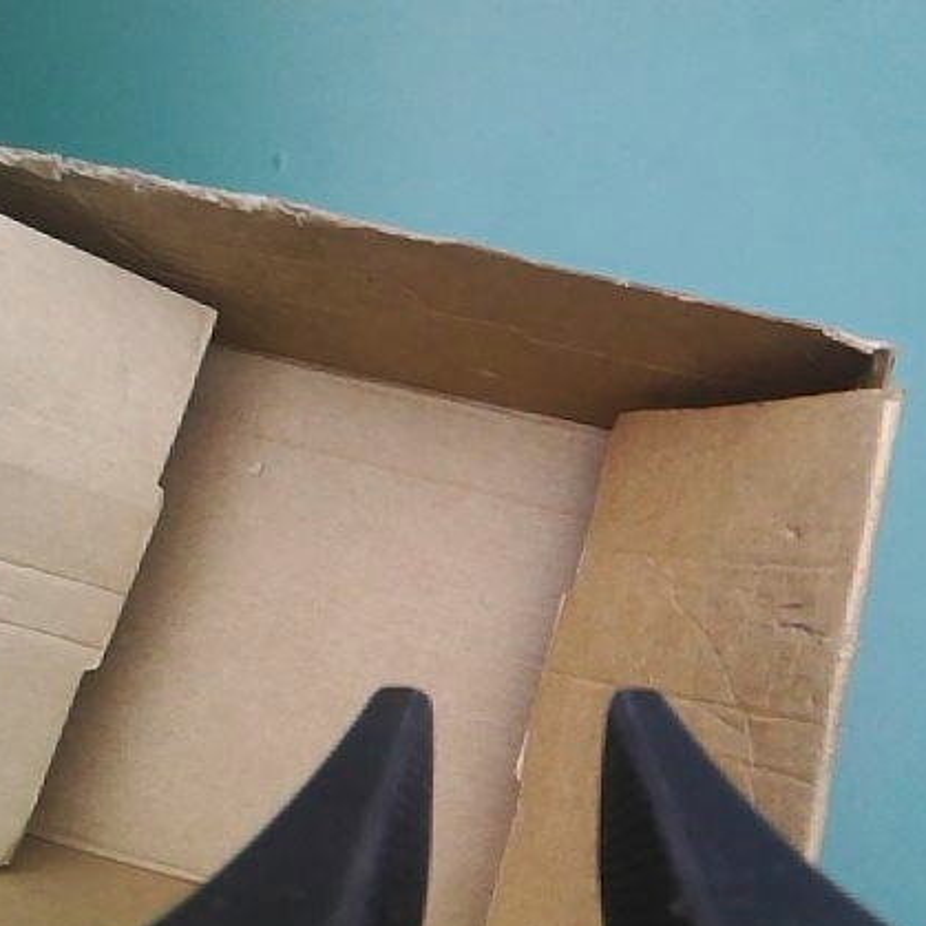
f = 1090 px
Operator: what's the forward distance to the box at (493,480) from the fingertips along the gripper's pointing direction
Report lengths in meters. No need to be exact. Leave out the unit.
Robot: 0.26
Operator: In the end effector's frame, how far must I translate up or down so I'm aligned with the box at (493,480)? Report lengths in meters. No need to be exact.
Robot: 0.06 down
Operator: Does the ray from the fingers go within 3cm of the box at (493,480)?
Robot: No.
